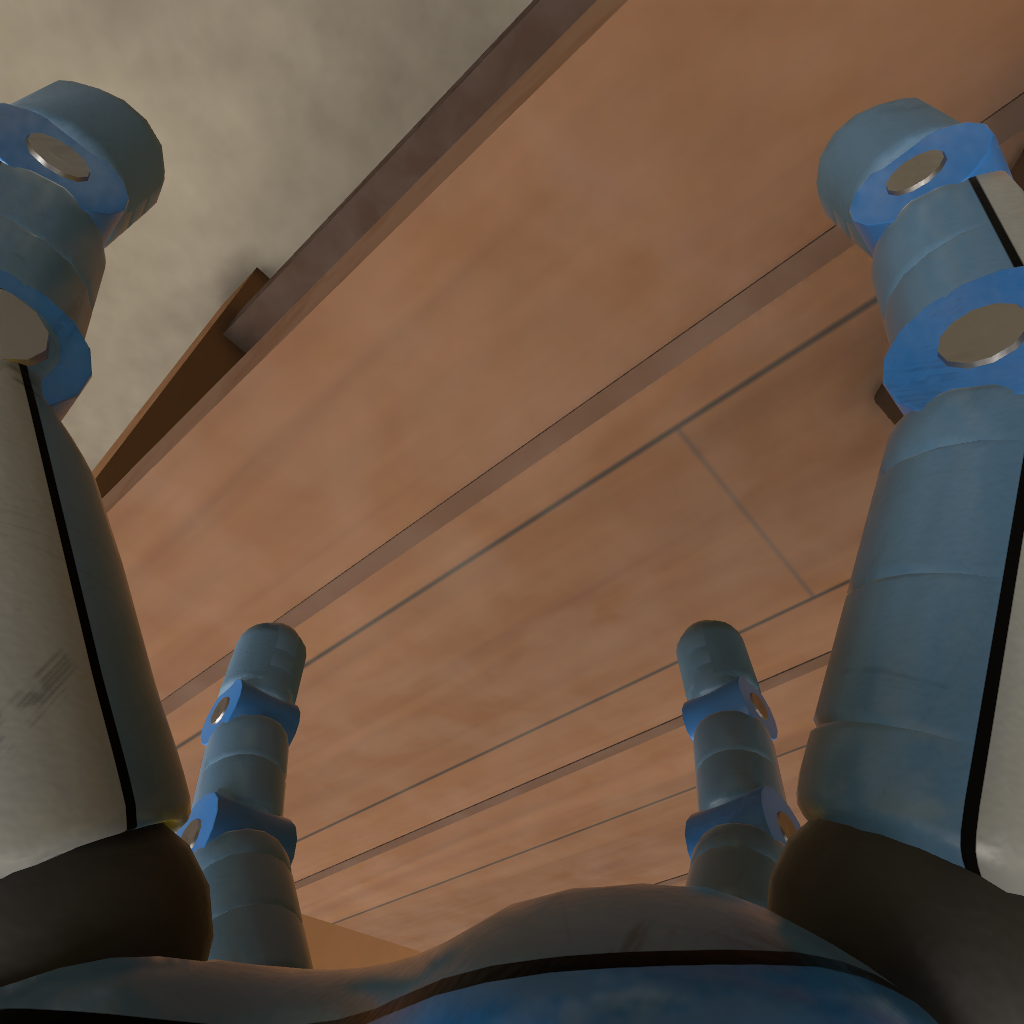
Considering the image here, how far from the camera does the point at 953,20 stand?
0.183 meters

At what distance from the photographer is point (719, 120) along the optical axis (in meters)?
0.197

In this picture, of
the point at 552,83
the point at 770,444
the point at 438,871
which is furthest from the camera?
the point at 438,871

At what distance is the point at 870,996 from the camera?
0.093 ft

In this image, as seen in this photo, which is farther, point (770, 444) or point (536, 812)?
point (536, 812)

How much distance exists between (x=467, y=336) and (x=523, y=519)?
9.3 centimetres

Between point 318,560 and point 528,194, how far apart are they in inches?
7.54

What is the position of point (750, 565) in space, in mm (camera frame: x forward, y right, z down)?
(323, 119, 27)

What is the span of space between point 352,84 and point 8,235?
912 mm

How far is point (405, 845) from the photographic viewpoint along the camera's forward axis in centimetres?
52.5

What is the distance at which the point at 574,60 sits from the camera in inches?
7.35

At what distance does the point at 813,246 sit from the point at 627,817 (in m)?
0.431

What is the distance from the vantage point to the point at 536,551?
31.4 centimetres

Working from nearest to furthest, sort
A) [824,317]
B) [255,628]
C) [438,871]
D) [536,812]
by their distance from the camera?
[255,628]
[824,317]
[536,812]
[438,871]

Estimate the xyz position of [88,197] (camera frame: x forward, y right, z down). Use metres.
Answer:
(0.077, -0.051, -0.038)

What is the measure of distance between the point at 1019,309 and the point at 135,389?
1235 millimetres

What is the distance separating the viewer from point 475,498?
29.0 cm

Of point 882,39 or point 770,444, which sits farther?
point 770,444

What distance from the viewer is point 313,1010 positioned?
0.037 meters

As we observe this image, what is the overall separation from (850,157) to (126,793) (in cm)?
11.2

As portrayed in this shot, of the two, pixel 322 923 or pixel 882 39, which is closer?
pixel 882 39

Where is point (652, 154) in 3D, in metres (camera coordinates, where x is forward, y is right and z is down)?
(0.203, 0.044, -0.112)

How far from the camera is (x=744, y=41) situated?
0.185 meters
